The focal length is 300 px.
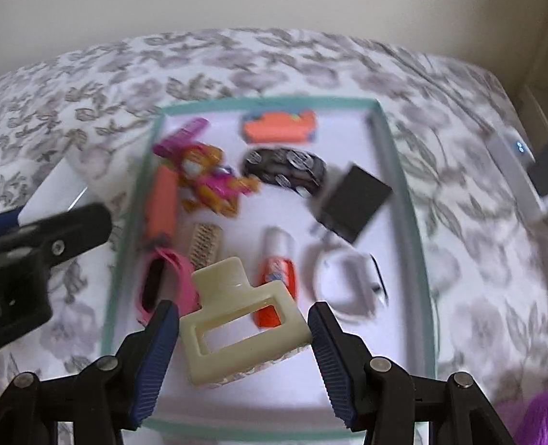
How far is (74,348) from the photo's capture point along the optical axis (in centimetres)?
19.4

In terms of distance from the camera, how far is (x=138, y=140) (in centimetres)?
30.3

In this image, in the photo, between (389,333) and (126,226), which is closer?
(389,333)

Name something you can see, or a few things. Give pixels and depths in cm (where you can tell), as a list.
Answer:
- cream hair clip [242,325]
- teal tray [404,198]: 23.2 cm

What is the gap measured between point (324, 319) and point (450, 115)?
13.54 inches

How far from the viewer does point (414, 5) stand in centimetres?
34.4

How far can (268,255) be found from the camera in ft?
0.713

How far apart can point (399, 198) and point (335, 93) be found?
0.162 metres

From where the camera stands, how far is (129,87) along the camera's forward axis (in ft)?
1.175

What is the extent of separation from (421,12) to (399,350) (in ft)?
1.606

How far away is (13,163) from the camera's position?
0.308 metres

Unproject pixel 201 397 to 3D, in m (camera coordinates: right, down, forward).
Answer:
(-0.049, 0.125, 0.181)

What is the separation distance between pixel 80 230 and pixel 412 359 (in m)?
0.224

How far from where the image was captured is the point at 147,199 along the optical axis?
0.248 m

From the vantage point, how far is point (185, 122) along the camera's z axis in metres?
0.301

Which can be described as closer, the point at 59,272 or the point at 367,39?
the point at 59,272

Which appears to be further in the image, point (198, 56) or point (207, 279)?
point (198, 56)

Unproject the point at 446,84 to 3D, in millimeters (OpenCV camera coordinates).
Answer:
(258, -200, 348)
